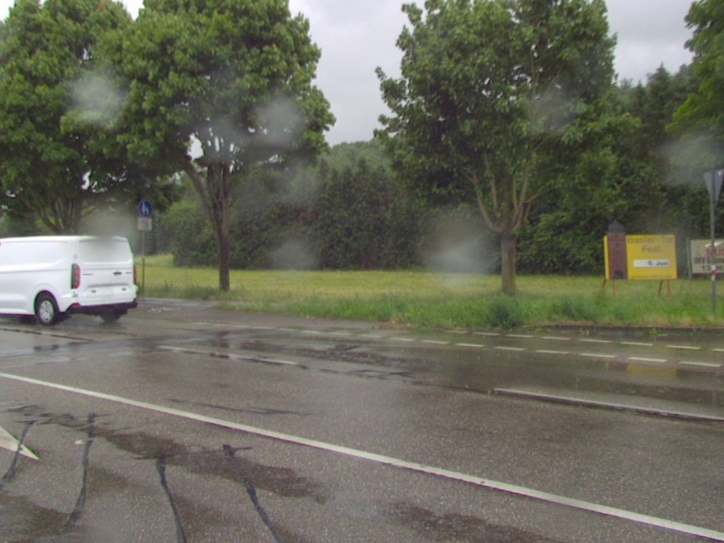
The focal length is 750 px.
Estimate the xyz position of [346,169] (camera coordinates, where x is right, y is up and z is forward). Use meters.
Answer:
(-1.39, 8.19, 61.44)

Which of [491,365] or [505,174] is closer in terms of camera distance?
[491,365]

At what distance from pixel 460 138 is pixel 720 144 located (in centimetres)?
735

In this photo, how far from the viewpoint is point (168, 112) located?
21.4 m

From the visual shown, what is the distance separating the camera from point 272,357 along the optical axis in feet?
36.1

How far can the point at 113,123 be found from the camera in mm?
21848

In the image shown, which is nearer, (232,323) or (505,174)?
(232,323)

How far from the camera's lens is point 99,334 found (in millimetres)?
14550

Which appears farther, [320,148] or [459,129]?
[320,148]

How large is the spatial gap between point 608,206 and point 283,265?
2841 cm

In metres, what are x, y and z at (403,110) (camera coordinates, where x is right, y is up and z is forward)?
(1.13, 4.36, 20.87)

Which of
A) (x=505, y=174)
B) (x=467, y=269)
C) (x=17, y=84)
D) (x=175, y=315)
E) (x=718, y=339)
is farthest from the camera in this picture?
(x=467, y=269)

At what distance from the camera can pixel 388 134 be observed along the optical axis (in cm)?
2092

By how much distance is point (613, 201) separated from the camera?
46044 mm

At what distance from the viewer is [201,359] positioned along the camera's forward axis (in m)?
10.8

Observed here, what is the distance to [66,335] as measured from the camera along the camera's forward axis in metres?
14.3

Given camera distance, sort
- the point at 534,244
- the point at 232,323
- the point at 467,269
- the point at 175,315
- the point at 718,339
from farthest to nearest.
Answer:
the point at 467,269 > the point at 534,244 > the point at 175,315 > the point at 232,323 > the point at 718,339

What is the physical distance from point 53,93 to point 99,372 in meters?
15.5

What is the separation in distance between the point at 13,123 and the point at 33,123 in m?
1.08

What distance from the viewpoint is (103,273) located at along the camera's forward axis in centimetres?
1484

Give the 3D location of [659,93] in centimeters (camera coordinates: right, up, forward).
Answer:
(1763, 1038, 4632)

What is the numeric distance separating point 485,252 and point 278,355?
130ft

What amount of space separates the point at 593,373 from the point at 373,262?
137 ft
